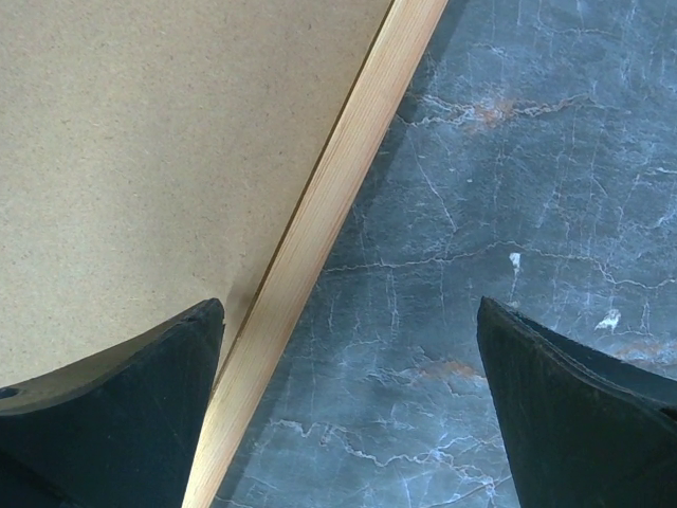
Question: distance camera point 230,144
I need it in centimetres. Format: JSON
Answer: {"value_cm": 16.1}

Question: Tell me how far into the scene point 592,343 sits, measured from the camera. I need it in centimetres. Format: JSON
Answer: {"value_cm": 18.0}

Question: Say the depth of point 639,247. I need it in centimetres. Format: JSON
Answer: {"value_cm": 17.5}

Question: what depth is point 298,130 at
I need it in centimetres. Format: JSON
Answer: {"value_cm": 16.2}

